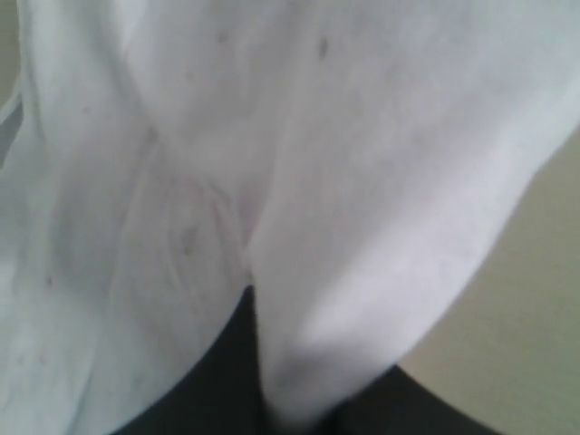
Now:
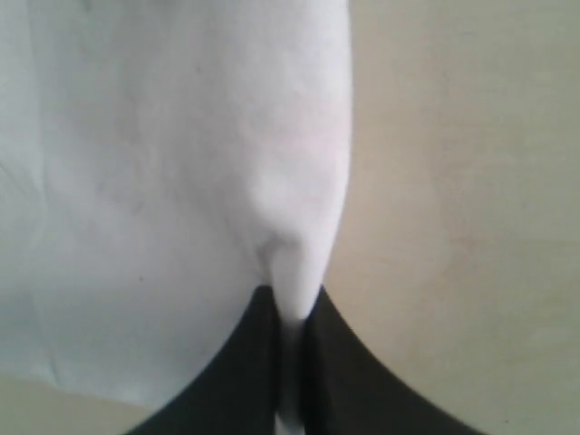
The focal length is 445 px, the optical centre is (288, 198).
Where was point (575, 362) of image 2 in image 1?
out of view
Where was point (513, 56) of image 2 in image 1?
out of view
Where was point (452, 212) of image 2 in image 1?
out of view
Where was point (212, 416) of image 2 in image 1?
on the gripper
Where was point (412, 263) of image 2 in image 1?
out of view
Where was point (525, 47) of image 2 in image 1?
out of view
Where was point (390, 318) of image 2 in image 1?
out of view
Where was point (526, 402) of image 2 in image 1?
out of view
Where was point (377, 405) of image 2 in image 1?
on the gripper
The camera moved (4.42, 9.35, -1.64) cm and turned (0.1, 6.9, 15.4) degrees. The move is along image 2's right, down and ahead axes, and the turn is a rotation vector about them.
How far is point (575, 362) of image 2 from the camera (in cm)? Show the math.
In image 1: out of view, so can't triangulate
Estimated depth: about 13.8 cm
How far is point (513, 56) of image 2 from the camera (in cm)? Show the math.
In image 1: out of view, so can't triangulate
Estimated depth: about 13.6 cm
